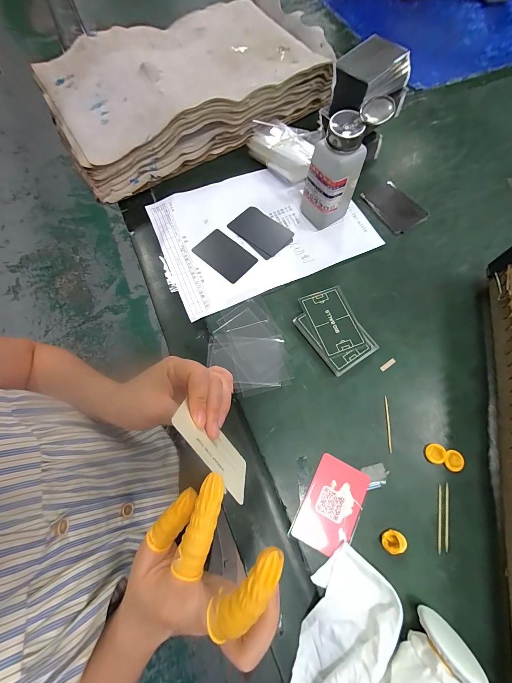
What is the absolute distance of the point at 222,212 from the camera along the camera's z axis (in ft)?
1.355

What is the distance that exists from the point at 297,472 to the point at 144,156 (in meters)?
0.464

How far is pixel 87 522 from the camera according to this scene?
24.4cm

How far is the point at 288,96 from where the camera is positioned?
0.437 m

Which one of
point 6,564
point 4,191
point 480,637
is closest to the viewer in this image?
point 6,564

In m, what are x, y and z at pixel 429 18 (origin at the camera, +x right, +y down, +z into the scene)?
(0.379, -0.705, 0.599)

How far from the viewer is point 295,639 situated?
261mm

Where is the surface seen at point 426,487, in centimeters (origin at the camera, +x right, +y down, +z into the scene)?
(18.0, 15.4, 29.0)

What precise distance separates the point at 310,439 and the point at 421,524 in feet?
0.441

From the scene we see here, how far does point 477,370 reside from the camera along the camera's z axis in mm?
330

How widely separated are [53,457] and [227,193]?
15.90 inches

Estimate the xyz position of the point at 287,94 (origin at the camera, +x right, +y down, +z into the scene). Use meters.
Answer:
(0.050, -0.389, 0.432)

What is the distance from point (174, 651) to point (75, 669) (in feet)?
3.114

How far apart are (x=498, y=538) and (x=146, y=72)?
2.374 ft

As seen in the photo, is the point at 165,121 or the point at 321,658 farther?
the point at 165,121

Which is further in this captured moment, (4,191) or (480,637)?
(4,191)

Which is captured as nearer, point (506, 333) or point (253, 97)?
point (506, 333)

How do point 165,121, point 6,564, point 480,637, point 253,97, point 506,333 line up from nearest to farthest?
point 6,564 → point 480,637 → point 506,333 → point 165,121 → point 253,97

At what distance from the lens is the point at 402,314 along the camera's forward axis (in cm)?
35.5

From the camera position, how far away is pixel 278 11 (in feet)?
1.630

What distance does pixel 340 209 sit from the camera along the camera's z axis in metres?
0.376

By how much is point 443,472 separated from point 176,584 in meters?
0.277

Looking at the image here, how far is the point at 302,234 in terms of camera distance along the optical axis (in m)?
0.404
